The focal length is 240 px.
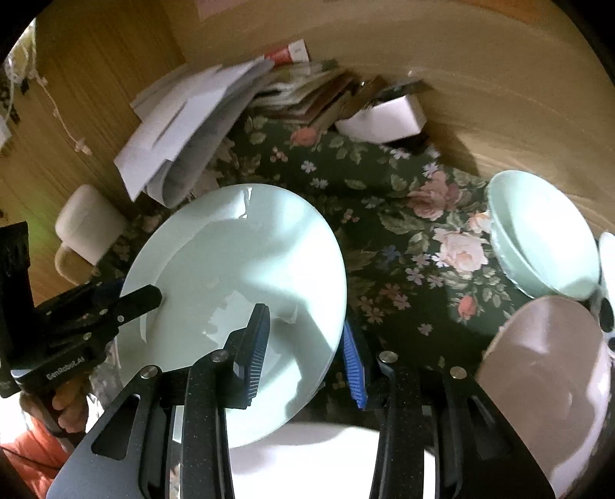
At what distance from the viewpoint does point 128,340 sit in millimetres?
136

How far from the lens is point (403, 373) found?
0.216ft

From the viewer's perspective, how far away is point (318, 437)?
0.340 ft

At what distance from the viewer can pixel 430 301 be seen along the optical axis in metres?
0.16

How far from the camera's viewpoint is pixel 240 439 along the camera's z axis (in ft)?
0.29

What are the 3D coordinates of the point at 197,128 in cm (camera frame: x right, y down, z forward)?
(-7.2, -8.6, 13.5)

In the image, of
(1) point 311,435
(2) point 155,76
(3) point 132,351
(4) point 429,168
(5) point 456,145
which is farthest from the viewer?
(2) point 155,76

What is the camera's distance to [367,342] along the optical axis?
8.7 centimetres

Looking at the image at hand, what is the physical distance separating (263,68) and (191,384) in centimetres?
21.4

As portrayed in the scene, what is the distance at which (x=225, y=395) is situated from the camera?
64 mm

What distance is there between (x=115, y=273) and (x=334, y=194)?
0.932ft

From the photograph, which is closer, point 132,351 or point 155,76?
point 132,351

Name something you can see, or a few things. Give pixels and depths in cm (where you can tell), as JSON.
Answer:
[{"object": "tablecloth", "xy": [404, 238], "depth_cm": 19.3}, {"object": "plate", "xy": [238, 291], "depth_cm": 13.9}, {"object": "small white box", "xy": [384, 119], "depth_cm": 16.0}, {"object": "pale-green ceramic bowl", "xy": [545, 238]}, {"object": "papers", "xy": [184, 130], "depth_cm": 14.2}, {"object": "white rounded dish", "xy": [549, 376]}]

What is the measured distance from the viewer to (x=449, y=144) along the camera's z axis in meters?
0.20

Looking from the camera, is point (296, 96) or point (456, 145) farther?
point (456, 145)

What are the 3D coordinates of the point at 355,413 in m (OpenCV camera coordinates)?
(0.037, 0.110, 0.131)

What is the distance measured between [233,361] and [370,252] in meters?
0.15

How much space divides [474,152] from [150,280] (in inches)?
13.41
